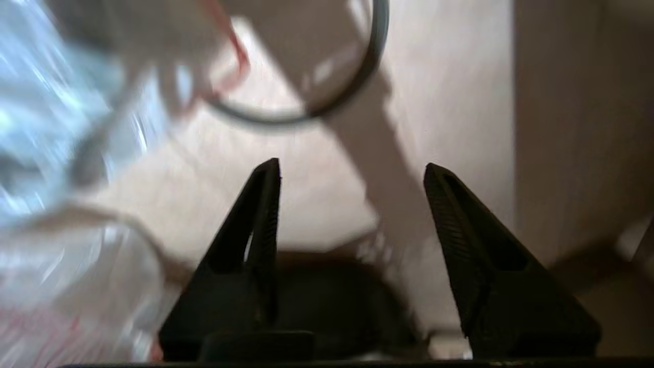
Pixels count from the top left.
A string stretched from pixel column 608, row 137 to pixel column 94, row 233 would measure 913mm.
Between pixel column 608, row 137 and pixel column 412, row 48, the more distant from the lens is pixel column 608, row 137.
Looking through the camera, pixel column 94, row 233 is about 475mm away.
